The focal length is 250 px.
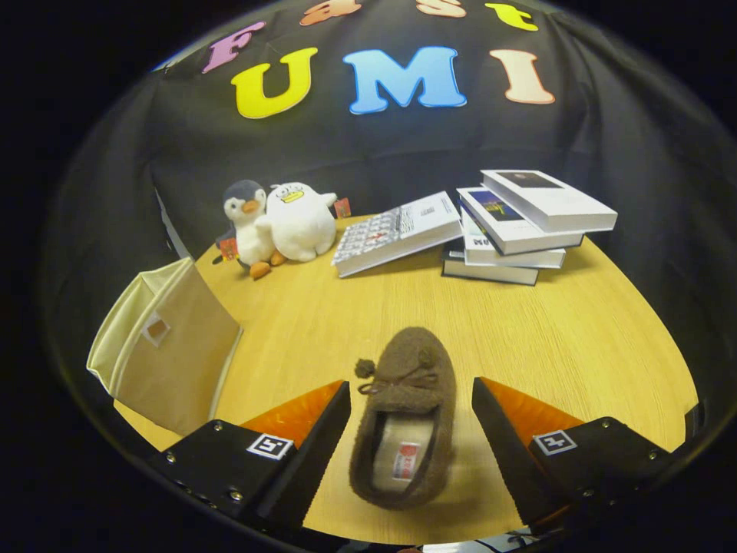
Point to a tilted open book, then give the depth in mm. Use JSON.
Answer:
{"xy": [396, 230], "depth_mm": 448}

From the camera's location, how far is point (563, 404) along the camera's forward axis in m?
0.180

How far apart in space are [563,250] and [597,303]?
0.391ft

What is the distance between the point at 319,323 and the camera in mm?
387

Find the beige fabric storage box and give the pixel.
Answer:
[166,353]

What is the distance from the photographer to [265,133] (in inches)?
26.00

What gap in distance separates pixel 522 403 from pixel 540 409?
0.011 metres

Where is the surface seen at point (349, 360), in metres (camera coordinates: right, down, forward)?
(-0.028, 0.126, 0.315)

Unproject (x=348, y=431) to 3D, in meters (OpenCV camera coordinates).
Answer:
(-0.030, 0.191, 0.225)

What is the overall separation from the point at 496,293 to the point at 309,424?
353mm

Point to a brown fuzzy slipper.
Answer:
[404,415]

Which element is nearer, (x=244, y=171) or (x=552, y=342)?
(x=552, y=342)

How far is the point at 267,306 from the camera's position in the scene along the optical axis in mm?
456

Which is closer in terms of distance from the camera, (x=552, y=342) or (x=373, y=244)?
(x=552, y=342)

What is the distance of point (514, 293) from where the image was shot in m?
0.348

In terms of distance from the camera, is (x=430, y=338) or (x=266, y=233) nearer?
(x=430, y=338)

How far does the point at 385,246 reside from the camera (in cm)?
43.5

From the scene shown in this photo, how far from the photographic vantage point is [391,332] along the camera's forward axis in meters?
0.343

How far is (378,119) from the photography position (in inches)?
24.42

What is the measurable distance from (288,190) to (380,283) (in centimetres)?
33.2

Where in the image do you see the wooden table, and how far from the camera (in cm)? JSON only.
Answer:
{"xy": [565, 338], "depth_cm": 25.1}
